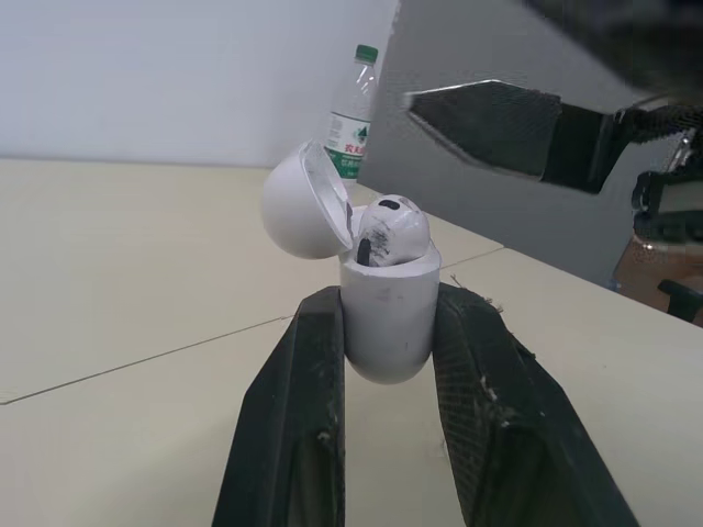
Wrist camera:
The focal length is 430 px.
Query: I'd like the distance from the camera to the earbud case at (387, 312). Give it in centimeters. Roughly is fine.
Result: About 8cm.
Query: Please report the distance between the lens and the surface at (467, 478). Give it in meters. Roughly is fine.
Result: Somewhere near 0.07m.
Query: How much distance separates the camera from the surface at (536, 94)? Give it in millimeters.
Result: I'd estimate 123mm.
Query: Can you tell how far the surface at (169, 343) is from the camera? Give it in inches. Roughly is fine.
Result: About 10in from the camera.
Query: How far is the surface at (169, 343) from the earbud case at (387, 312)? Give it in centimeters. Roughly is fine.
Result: Roughly 22cm in a straight line.
